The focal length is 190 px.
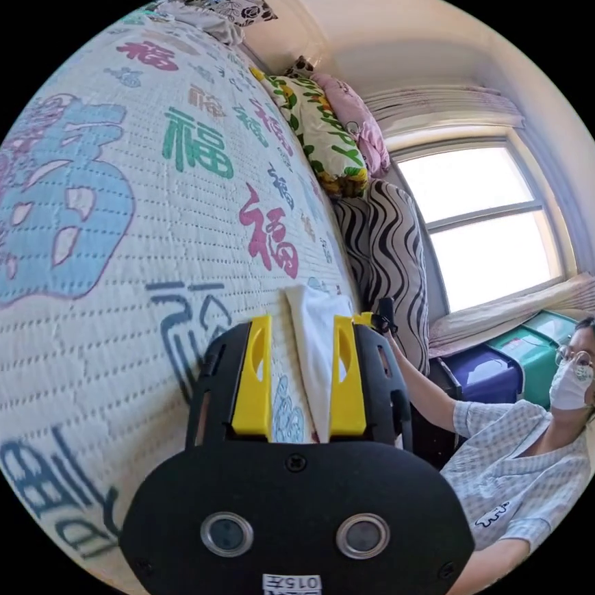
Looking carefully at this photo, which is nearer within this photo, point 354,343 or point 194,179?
point 354,343

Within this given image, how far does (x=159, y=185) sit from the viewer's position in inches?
3.59

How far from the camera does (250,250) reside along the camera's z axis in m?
0.17

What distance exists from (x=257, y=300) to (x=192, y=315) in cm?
6.3

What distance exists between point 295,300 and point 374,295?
59.5 cm

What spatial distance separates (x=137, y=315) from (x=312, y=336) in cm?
15.8

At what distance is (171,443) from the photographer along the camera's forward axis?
0.06 m

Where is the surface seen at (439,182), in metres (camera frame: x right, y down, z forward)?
(1.067, -0.897, 1.069)

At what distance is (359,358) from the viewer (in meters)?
0.08

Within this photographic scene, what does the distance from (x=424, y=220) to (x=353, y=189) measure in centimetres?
57.6

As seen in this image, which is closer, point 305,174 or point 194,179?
point 194,179

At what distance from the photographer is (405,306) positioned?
2.104 feet

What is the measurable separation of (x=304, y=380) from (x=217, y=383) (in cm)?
12.6

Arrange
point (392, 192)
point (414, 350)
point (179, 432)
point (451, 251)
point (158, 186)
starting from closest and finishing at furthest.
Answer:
point (179, 432)
point (158, 186)
point (414, 350)
point (392, 192)
point (451, 251)

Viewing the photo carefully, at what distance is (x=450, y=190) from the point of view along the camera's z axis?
1037mm

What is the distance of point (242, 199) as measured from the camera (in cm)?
17.2

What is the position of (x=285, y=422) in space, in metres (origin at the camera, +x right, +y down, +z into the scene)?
(-0.011, 0.104, 0.140)

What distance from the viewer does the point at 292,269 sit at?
0.754 feet

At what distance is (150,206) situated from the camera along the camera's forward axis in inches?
3.34

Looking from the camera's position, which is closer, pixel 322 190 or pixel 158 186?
pixel 158 186

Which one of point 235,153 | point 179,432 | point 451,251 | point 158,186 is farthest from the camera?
point 451,251

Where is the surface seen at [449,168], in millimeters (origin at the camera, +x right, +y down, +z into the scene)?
(1167, -1033, 1014)

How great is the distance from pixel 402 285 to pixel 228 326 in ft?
2.28
